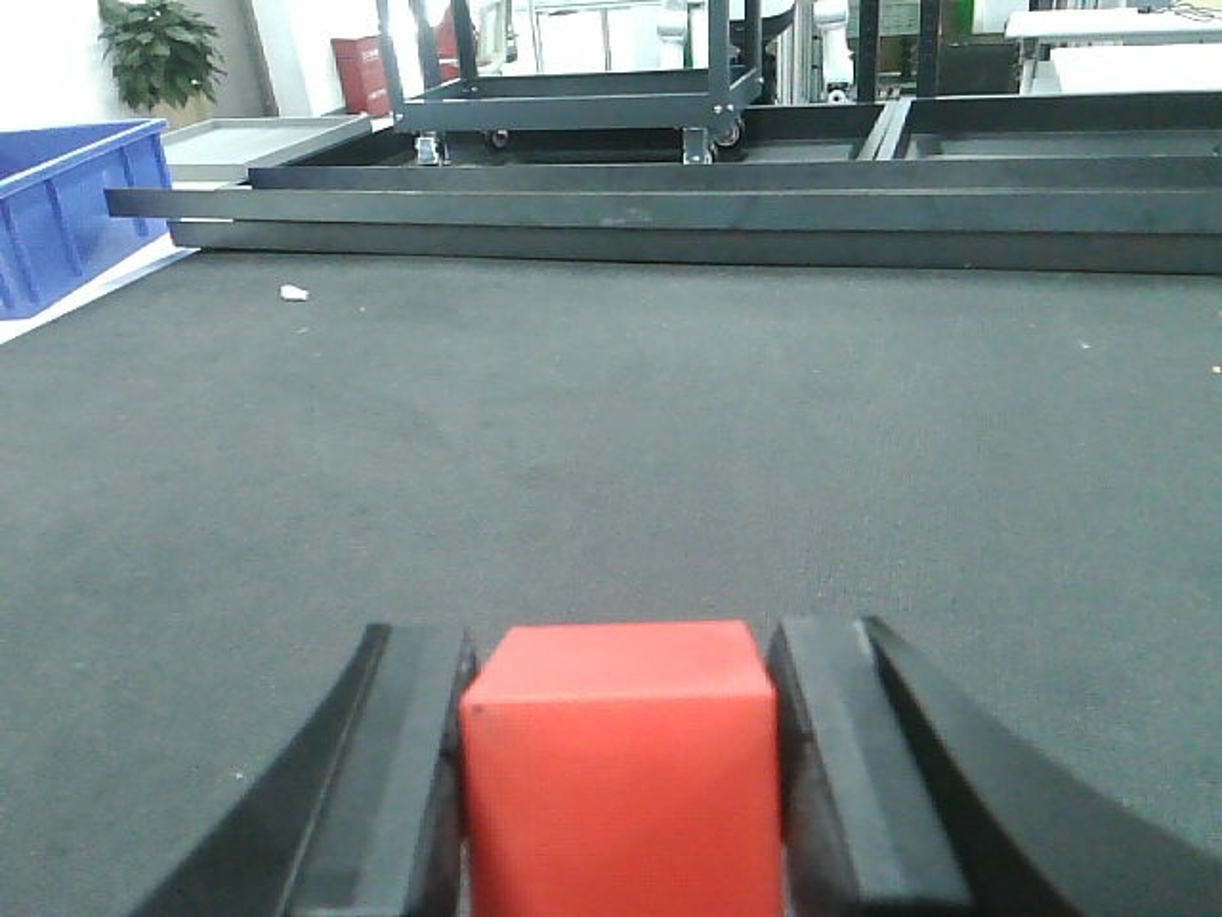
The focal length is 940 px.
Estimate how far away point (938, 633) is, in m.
0.492
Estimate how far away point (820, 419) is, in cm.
70.3
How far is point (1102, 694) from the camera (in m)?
0.447
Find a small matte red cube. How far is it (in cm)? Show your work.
Location: (621, 767)
Edges: (464, 775), (779, 767)
Size in pixels = √((779 − 464)² + (775 − 767)²) = 315 px
Actual size ≈ 3.2 cm
Distance from the camera = focal length × actual size / size in pixels = 940 × 3.2 / 315 = 9.5 cm
